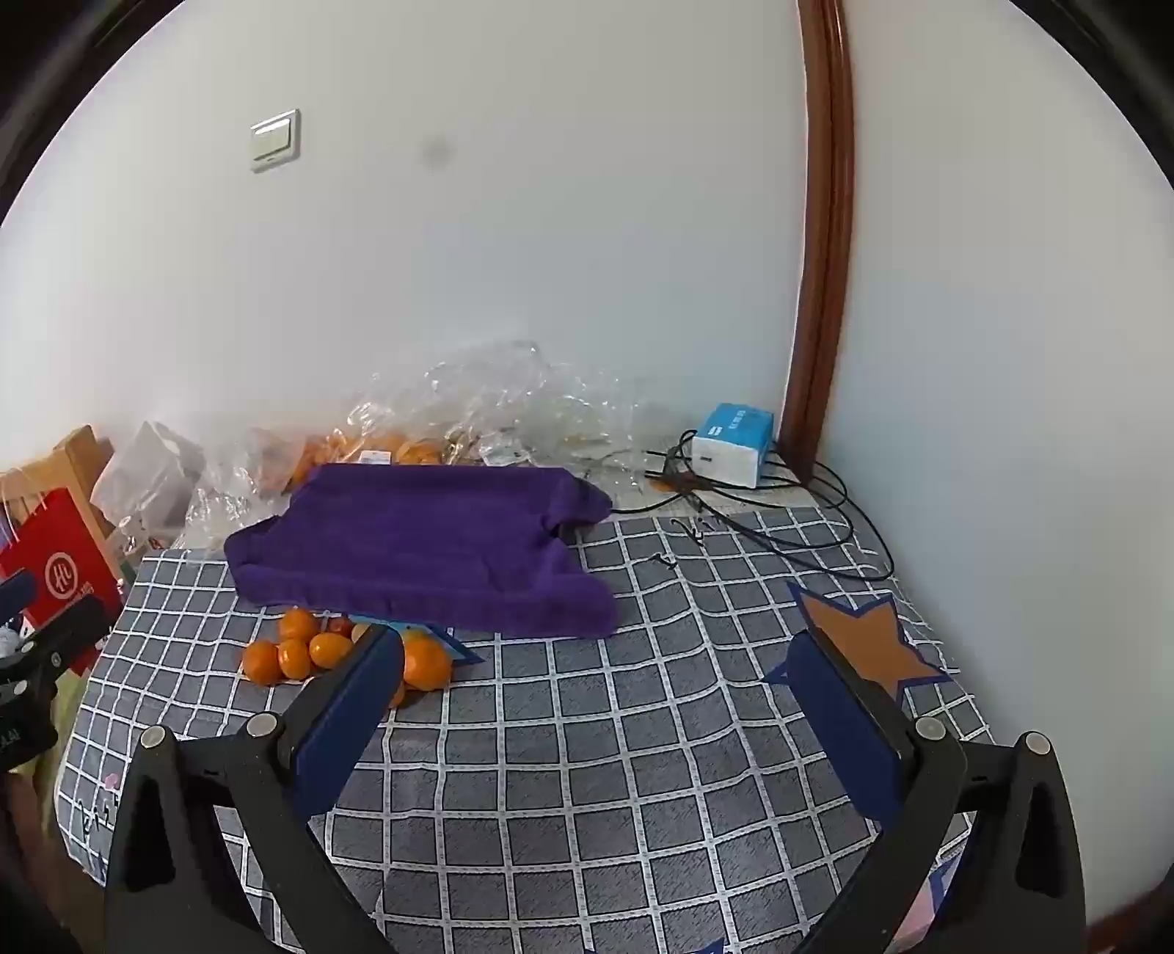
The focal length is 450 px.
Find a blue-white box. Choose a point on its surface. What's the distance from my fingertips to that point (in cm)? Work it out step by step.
Where the fingertips would meet: pixel (599, 624), depth ≈ 12.9 cm
Blue-white box: pixel (731, 445), depth ≈ 53.6 cm
Forward = object depth - fingertip depth = 53.6 - 12.9 = 40.7 cm
Right of the fingertips ≈ 16.6 cm
Down from the fingertips ≈ -10.3 cm
Total distance = √(forward² + right² + down²) = √(40.7² + 16.6² + (-10.3)²) = 45.1 cm
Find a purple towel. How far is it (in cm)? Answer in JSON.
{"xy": [462, 548], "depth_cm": 44.4}
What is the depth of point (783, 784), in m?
0.240
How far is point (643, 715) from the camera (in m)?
0.301
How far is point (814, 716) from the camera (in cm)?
8.5
